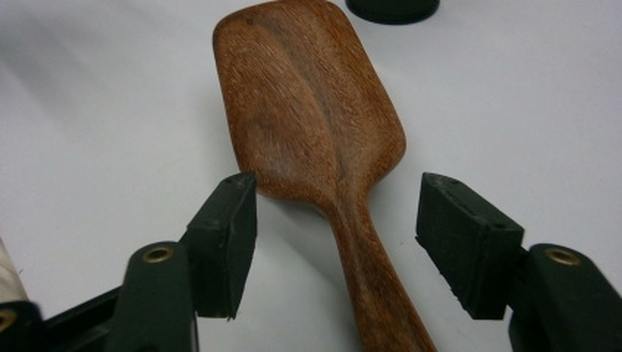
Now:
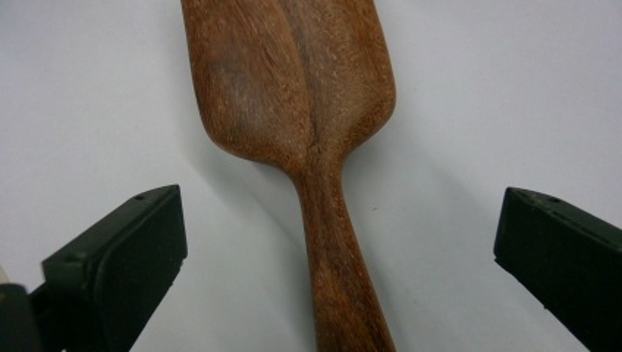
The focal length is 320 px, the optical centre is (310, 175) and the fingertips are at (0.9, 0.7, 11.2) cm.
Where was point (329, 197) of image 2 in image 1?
[361, 223]
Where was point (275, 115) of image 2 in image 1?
[305, 157]
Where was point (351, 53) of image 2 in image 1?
[363, 106]
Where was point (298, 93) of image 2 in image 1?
[323, 138]
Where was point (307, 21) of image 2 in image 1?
[324, 85]
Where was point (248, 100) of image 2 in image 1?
[281, 148]
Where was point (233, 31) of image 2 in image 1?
[265, 97]
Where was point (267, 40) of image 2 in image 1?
[294, 101]
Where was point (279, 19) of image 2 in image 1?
[302, 86]
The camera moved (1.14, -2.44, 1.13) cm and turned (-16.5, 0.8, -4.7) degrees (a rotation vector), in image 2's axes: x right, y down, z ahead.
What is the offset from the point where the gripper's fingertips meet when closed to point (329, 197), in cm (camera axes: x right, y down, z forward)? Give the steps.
Match in image 1: (361, 223)
Lens distortion: small
Corrected for the turn = (361, 223) rotated by (16.5, -0.8, 4.7) degrees = (356, 134)
Shift in y = 134 - 197 = -63 px
Pixels from centre = 134 - 175 = -41 px
Depth = (focal length * move down - pixels from centre * move ahead) / shift = (320 * (-2.44) - (-41) * 1.13) / (-63) = (-780.8 - (-46.33)) / (-63) = -734.47 / (-63) = 11.7 cm
Right of the camera = (x - centre x) * depth / focal length = (329 - 310) * 11.7 / 320 = 0.7 cm
Down from the camera = (y - centre y) * depth / focal length = (197 - 175) * 11.7 / 320 = 0.8 cm
Offset = (right, down, depth) - fingertips = (0.7, 0.8, 11.7) - (0.9, 0.7, 11.2) = (-0.2, 0.1, 0.5) cm
Between the fingers? yes
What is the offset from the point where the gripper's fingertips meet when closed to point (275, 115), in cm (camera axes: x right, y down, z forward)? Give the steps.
Match in image 1: (305, 157)
Lens distortion: small
Corrected for the turn = (305, 157) rotated by (16.5, -0.8, 4.7) degrees = (306, 60)
Shift in y = 60 - 115 = -55 px
Pixels from centre = 60 - 175 = -115 px
Depth = (focal length * move down - pixels from centre * move ahead) / shift = (320 * (-2.44) - (-115) * 1.13) / (-55) = (-780.8 - (-129.95)) / (-55) = -650.85 / (-55) = 11.8 cm
Right of the camera = (x - centre x) * depth / focal length = (275 - 310) * 11.8 / 320 = -1.3 cm
Down from the camera = (y - centre y) * depth / focal length = (115 - 175) * 11.8 / 320 = -2.2 cm
Offset = (right, down, depth) - fingertips = (-1.3, -2.2, 11.8) - (0.9, 0.7, 11.2) = (-2.2, -2.9, 0.6) cm
Between the fingers? no
